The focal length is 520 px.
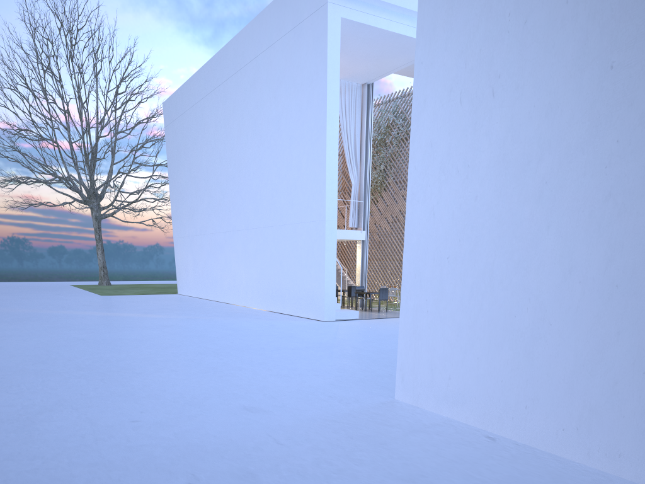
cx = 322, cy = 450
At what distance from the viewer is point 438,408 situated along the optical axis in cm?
302

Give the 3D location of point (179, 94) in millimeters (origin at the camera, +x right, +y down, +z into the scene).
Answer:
(-3126, -7769, 11307)

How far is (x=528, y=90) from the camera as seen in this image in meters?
2.21

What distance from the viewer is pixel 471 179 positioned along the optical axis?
2546 mm

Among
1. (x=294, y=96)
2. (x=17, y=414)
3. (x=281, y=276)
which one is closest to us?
(x=17, y=414)

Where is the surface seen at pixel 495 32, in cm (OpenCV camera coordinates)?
(77, -186, 230)

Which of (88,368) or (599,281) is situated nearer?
(599,281)

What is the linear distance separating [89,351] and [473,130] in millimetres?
3933

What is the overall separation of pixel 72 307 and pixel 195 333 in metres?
4.73

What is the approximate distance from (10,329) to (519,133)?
21.0ft

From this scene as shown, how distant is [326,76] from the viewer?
6673mm

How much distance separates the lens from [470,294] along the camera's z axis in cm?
267

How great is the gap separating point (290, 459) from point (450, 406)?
1.11 meters

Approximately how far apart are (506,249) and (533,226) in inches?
6.3

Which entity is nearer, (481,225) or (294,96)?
(481,225)

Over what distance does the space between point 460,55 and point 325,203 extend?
16.3ft

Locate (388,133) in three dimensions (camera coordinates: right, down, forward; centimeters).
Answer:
(141, -677, 1107)

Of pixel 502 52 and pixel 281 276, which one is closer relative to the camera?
pixel 502 52

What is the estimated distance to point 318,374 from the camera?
406 centimetres

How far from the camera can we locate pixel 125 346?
532cm

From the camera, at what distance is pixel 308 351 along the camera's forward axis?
16.8 feet

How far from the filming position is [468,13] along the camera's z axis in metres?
2.40

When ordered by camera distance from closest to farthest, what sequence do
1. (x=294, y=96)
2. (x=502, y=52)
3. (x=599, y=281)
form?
(x=599, y=281), (x=502, y=52), (x=294, y=96)
